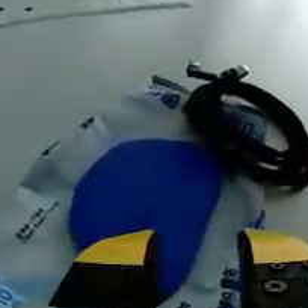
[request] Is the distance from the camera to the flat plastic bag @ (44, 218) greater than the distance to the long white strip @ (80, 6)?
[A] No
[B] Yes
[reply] A
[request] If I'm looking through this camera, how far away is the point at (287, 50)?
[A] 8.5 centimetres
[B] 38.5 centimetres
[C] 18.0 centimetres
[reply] B
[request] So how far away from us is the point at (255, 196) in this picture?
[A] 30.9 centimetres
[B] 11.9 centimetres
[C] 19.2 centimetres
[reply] C
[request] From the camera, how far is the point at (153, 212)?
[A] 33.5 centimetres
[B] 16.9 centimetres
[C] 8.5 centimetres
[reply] B
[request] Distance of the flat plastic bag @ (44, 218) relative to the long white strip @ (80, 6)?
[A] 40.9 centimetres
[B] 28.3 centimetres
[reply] B
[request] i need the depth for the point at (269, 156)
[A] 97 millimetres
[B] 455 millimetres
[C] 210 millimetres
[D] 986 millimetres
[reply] C
